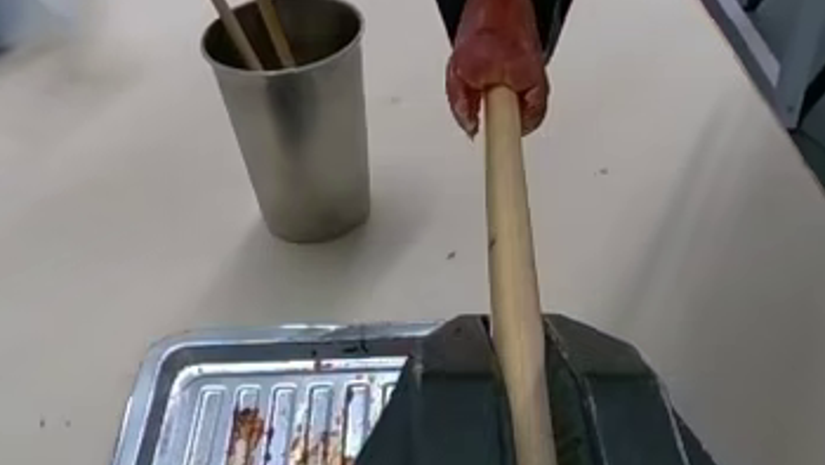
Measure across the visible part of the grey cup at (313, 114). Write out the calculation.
Real size ≈ 5.1 cm
Opposite edges: (238, 142), (364, 96)
Size in pixels = √((364 − 238)² + (142 − 96)²) = 134 px
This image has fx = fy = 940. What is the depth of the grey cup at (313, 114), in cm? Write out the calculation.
Depth = focal length × real size ÷ size in pixels = 940 × 5.1 ÷ 134 = 35.8 cm
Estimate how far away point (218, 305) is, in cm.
36.3
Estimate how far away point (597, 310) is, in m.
0.344
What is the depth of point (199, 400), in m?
0.315
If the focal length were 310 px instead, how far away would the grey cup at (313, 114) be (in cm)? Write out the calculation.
Depth = focal length × real size ÷ size in pixels = 310 × 5.1 ÷ 134 = 11.8 cm
